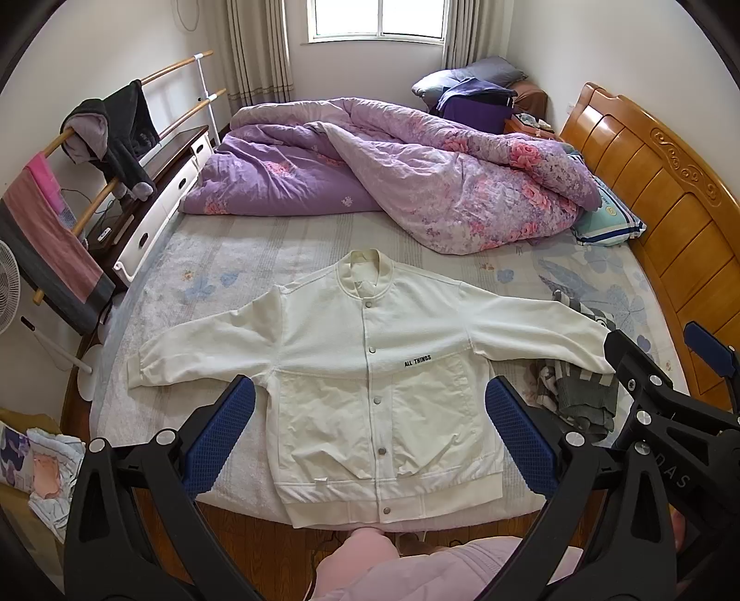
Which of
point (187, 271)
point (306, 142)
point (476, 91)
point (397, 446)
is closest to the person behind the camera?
point (397, 446)

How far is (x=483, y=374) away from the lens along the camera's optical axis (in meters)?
0.607

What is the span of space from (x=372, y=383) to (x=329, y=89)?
3.127 metres

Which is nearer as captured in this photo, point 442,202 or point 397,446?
point 397,446

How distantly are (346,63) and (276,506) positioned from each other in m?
3.405

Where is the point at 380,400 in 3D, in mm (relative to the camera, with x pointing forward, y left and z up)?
(587, -21, -222)

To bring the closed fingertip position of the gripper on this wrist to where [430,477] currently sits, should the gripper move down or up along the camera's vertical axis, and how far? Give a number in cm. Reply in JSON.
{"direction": "down", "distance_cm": 32.6}

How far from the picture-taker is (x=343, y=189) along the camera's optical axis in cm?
89.8

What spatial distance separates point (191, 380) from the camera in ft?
1.881

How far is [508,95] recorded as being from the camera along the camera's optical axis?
1581mm

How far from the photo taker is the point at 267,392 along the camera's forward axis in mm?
599

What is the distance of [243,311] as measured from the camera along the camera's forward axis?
2.293 ft

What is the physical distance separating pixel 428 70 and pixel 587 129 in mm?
1959

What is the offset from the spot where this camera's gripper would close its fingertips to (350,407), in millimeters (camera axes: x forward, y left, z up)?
(444, 43, -200)

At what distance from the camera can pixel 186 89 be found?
1633mm

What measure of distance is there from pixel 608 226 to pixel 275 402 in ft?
4.424

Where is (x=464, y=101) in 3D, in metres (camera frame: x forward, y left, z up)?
(1.645, -0.685, 1.445)

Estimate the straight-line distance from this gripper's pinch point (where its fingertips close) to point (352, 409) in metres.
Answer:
0.489

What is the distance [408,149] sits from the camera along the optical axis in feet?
3.019

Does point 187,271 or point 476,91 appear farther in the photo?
point 476,91

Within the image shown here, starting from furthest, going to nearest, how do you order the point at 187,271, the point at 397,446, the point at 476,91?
the point at 476,91 > the point at 187,271 > the point at 397,446

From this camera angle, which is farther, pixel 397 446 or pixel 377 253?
pixel 377 253

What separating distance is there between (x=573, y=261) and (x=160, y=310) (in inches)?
55.24

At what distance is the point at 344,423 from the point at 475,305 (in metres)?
0.446

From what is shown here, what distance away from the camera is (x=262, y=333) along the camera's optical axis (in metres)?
0.668

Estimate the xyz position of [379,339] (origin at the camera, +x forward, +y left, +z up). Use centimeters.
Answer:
(66.4, -2.0, -9.8)

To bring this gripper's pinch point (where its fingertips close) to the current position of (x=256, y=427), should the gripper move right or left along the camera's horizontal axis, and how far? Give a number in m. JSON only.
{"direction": "left", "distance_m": 0.255}
